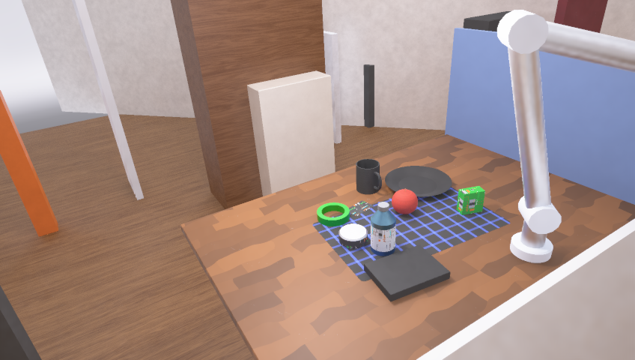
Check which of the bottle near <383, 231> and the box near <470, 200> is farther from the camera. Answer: It's the box.
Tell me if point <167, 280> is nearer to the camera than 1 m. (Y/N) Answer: N
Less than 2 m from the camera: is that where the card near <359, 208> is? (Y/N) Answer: Y
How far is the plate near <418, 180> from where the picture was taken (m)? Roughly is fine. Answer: Approximately 1.5 m.
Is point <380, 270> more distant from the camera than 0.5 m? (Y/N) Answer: Y
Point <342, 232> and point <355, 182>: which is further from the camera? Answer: Point <355, 182> is more distant.
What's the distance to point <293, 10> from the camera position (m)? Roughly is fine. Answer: It's 2.4 m away.
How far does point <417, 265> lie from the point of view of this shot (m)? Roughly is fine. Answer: Approximately 1.1 m.
